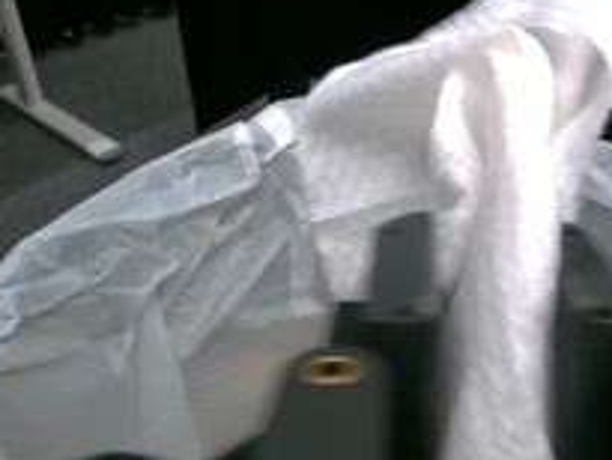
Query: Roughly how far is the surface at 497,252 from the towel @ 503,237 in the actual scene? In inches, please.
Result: about 0.1 in
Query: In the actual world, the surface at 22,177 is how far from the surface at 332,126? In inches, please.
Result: about 70.7 in
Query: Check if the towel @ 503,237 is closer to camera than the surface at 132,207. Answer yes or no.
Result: yes
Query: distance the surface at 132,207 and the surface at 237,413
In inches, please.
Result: about 4.0 in
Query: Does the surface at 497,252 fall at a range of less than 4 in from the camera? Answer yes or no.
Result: yes
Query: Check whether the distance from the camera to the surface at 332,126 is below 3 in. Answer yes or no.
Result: no
